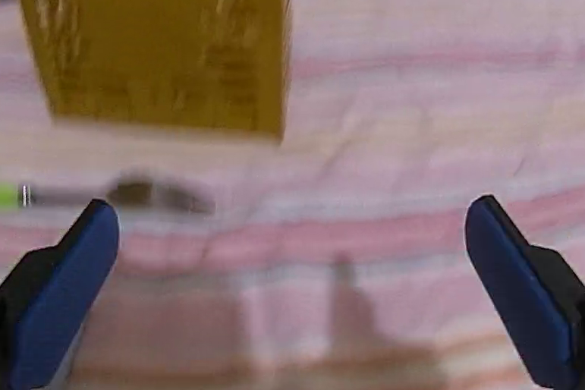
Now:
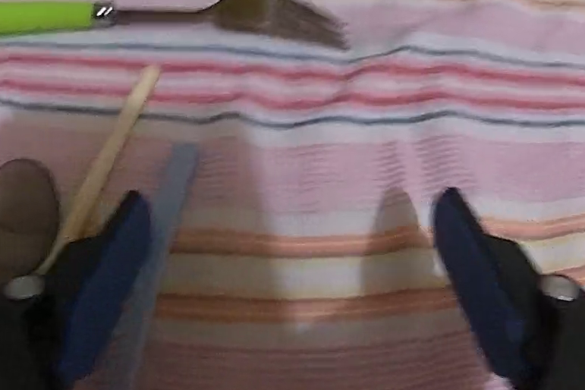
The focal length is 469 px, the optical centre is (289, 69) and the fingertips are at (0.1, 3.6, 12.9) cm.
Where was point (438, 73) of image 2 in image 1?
[285, 235]
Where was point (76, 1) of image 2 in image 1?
[11, 184]
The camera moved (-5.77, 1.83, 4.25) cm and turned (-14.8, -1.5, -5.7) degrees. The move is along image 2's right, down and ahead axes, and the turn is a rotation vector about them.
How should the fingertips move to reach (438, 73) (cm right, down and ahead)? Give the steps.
Match in image 1: (285, 235)
Lens distortion: small
With the camera's turn undone = (285, 235) rotated by (14.8, 1.5, 5.7) degrees = (287, 107)
Disparity in x = 287 - 438 = -151 px
Pixels from centre = 287 - 289 = -2 px
Depth = (focal length * move right - pixels from centre * move ahead) / disparity = (469 * (-5.77) - (-2) * 4.25) / (-151) = (-2706.13 - (-8.5)) / (-151) = -2697.63 / (-151) = 17.9 cm
Right of the camera: about 5.9 cm
Down from the camera: about 0.2 cm
Offset = (right, down, depth) - fingertips = (5.9, 0.2, 17.9) - (0.1, 3.6, 12.9) = (5.8, -3.4, 5.0) cm
If I closed now, would that point be between the fingertips? no
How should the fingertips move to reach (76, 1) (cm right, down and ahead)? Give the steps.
Match in image 1: (11, 184)
Lens distortion: too large to triangulate
Estimated depth: about 17.9 cm
Right of the camera: about -8.8 cm
Down from the camera: about -2.8 cm
Offset = (right, down, depth) - fingertips = (-8.8, -2.8, 17.9) - (0.1, 3.6, 12.9) = (-8.9, -6.4, 5.0) cm
If I closed now, would that point be between the fingertips? no
